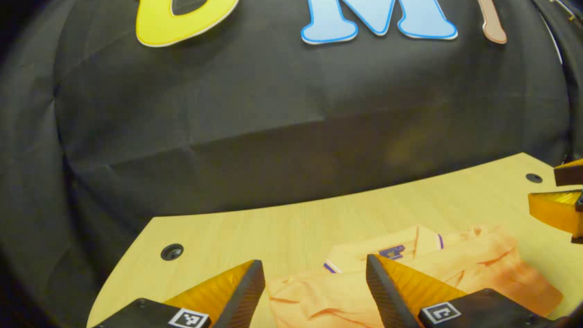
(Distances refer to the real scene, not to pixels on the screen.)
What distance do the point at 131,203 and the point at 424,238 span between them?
77.6cm

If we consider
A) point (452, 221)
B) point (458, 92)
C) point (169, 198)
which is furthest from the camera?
point (169, 198)

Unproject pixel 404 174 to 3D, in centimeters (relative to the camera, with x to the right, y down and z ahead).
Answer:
(27.4, 3.0, 48.5)

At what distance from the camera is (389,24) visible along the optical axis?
35.4 cm

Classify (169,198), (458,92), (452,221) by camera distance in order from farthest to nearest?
(169,198) > (458,92) > (452,221)

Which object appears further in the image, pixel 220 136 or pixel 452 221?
pixel 220 136

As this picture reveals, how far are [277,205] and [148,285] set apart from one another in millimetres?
364

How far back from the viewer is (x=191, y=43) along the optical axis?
1.290 ft

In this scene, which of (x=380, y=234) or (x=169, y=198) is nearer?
(x=380, y=234)

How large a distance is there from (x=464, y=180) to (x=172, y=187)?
28.92 inches

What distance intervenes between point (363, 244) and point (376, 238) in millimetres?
26

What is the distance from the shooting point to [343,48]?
0.392 m

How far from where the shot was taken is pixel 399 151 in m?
0.463

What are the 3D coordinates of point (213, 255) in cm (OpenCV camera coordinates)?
(-14.8, 19.1, 35.9)

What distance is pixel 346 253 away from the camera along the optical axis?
302 millimetres

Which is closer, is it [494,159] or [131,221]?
[494,159]

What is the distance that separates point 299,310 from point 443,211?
12.70 inches

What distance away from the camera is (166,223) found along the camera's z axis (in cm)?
48.1

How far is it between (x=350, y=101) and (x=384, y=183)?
0.774 ft

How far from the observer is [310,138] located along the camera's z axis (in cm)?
45.8

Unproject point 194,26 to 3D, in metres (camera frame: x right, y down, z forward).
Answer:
(-0.226, -0.346, 0.370)

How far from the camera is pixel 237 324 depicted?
0.074 metres

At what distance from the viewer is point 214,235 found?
418 mm
